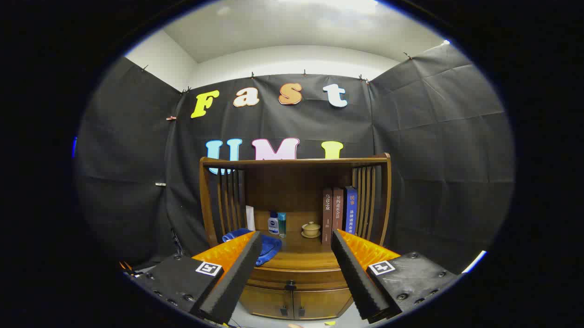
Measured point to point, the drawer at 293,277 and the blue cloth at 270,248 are 0.146 metres apart.
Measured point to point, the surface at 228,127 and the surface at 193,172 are 0.517 metres apart.
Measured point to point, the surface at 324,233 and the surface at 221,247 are 0.516 metres apart.
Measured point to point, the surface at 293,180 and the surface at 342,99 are 0.891 metres apart.
